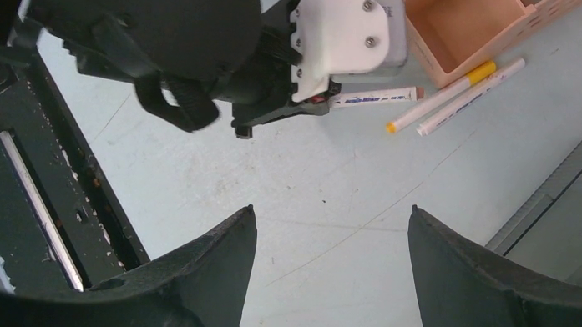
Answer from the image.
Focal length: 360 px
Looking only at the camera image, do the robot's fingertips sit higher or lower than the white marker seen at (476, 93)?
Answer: Lower.
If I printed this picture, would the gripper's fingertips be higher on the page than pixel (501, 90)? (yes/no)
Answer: No.
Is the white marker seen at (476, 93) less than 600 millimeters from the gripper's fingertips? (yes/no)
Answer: Yes.
